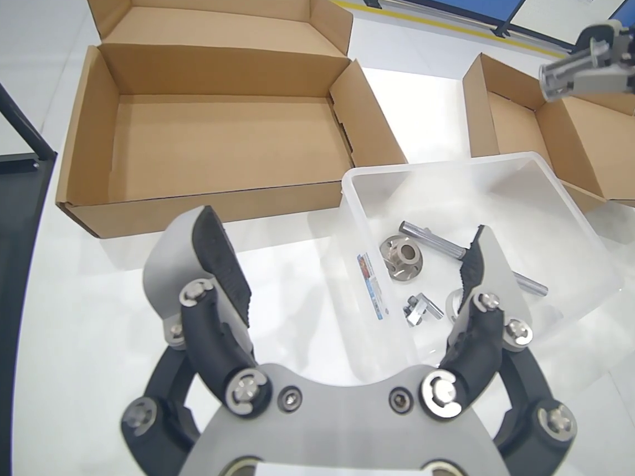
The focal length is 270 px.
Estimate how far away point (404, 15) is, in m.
1.907
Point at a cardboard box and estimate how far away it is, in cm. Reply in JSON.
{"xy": [220, 91], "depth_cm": 37.1}
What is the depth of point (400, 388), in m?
0.062
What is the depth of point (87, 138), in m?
0.243
